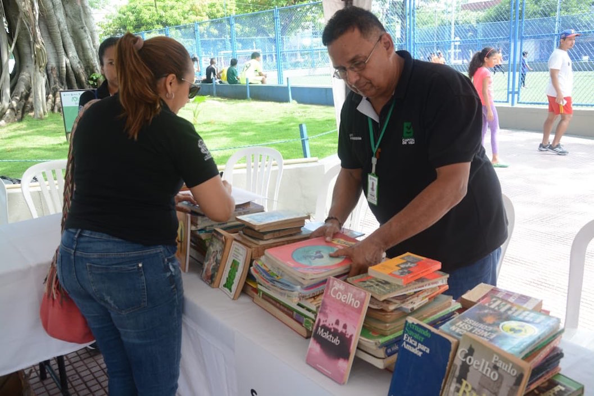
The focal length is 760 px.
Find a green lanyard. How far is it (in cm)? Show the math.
Position in the image: (379, 139)
Endpoints: (371, 172), (393, 100)
Span in pixels = sqrt((393 - 371)^2 + (172 - 100)^2) = 75 px
Real span ≈ 21.0 cm
Distance from the camera = focal length * real span / span in pixels = 760 * 21.0 / 75 = 212.8 cm
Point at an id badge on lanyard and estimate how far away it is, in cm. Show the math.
Position in the image: (374, 158)
Endpoints: (369, 202), (393, 100)
Span in pixels = sqrt((393 - 369)^2 + (202 - 100)^2) = 105 px
Real span ≈ 29.4 cm
Distance from the camera = focal length * real span / span in pixels = 760 * 29.4 / 105 = 212.8 cm
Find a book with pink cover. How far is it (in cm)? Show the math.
Position in the image: (337, 330)
Endpoints: (327, 376), (348, 283)
Span in pixels = sqrt((348 - 327)^2 + (376 - 283)^2) = 95 px
Real span ≈ 19.9 cm
Distance from the camera = focal length * real span / span in pixels = 760 * 19.9 / 95 = 159.2 cm
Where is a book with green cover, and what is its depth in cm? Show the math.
Position in the image: (504, 325)
Endpoints: (444, 324), (556, 330)
Span in pixels = sqrt((556 - 444)^2 + (330 - 324)^2) = 112 px
Real span ≈ 21.9 cm
Distance from the camera = focal length * real span / span in pixels = 760 * 21.9 / 112 = 148.6 cm
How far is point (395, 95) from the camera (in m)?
2.021
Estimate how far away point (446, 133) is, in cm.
190.6
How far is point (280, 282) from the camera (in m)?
1.816
